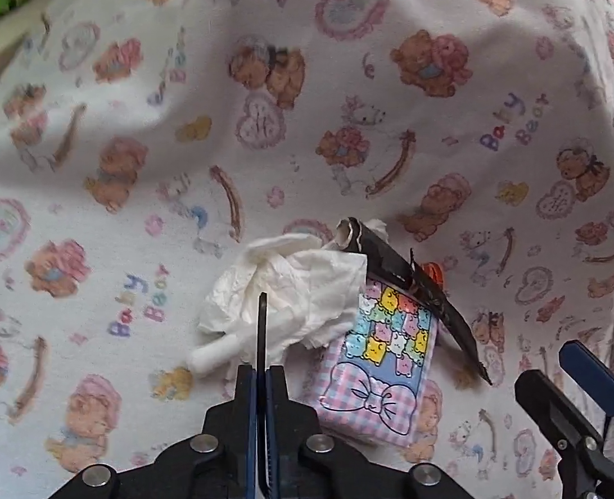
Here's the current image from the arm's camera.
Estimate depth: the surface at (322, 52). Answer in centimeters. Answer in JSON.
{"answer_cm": 13.0}
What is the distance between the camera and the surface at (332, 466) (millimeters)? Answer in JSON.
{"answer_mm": 61}
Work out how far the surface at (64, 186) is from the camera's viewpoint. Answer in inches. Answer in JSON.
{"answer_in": 5.7}
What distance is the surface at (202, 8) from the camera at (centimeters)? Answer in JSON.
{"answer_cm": 11.8}
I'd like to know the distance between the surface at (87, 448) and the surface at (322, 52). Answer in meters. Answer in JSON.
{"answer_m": 0.193}
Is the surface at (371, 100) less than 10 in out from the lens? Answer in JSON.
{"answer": true}
